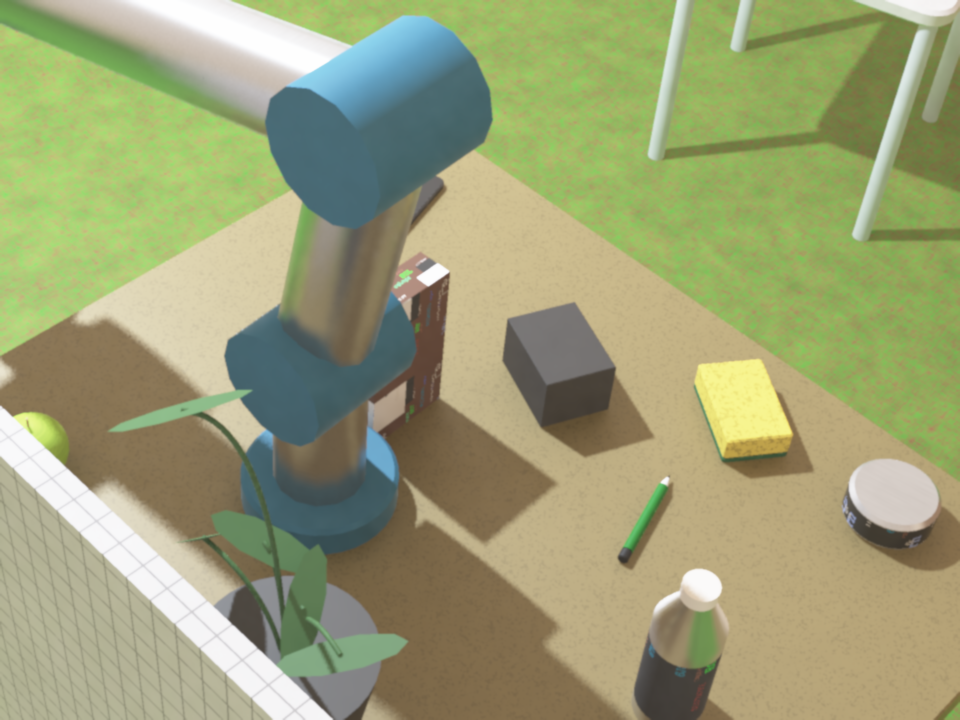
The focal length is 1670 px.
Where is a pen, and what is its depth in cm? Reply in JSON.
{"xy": [643, 521], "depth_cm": 151.7}
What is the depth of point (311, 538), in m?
1.46
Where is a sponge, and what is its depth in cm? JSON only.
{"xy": [742, 411], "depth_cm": 159.0}
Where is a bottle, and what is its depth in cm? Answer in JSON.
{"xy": [681, 651], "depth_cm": 129.2}
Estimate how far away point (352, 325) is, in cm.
129.3
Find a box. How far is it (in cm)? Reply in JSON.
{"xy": [558, 364], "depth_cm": 157.4}
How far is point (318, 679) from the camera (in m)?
1.24
